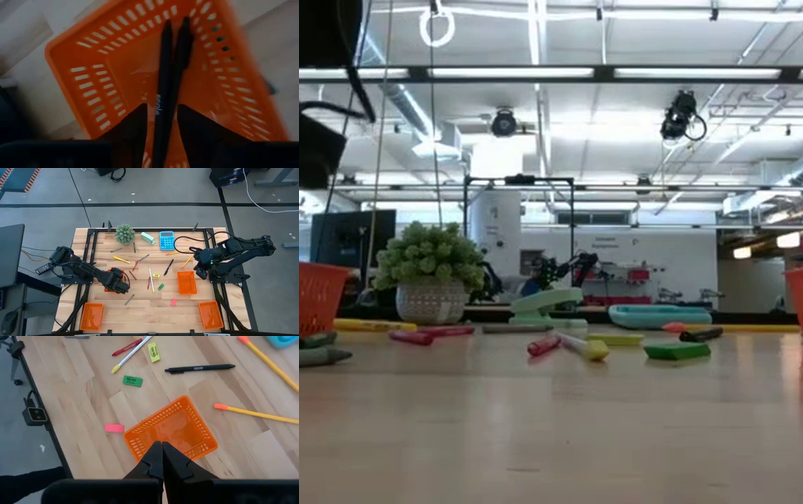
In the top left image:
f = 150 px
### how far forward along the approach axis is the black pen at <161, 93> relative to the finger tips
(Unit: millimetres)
28 mm from the fingertips.

